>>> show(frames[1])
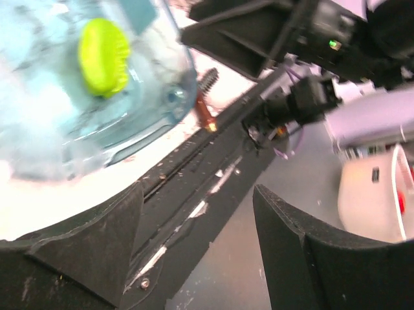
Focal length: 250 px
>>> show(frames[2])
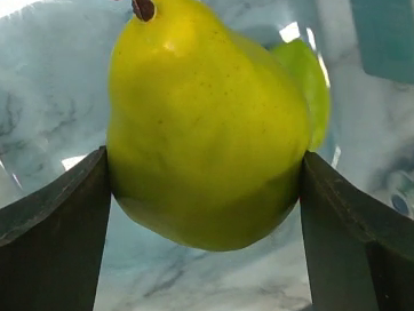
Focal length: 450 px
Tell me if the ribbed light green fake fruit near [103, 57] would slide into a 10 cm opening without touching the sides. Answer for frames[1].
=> Yes.
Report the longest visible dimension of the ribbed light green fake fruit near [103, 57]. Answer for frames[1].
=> Around 9.4 cm.
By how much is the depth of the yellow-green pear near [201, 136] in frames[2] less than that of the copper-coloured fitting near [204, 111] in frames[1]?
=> 29.2 cm.
